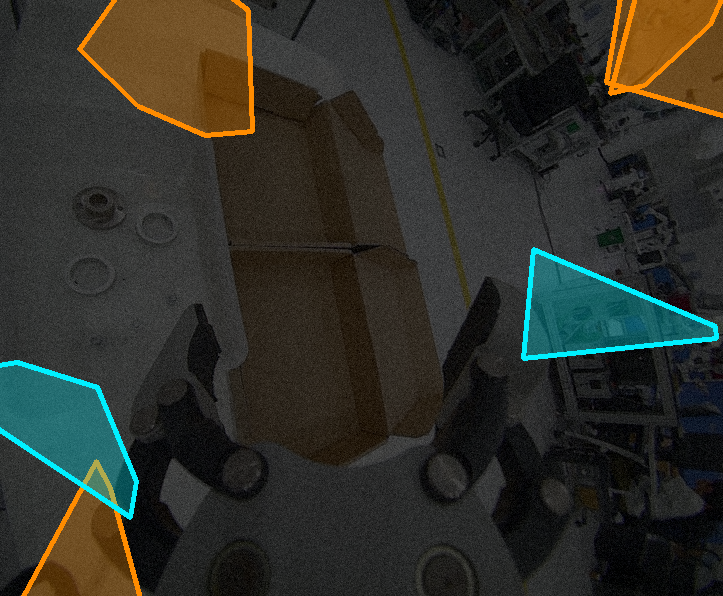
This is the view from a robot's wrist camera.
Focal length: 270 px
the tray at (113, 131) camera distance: 0.32 m
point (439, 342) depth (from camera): 1.78 m
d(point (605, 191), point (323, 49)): 6.41 m
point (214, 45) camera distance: 0.48 m
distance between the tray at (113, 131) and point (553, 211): 4.86 m
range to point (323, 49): 1.80 m
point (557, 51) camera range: 2.89 m
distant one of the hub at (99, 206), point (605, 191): Point (605, 191)
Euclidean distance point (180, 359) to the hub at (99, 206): 0.36 m
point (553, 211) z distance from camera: 3.74 m
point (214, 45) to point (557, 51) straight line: 4.42 m
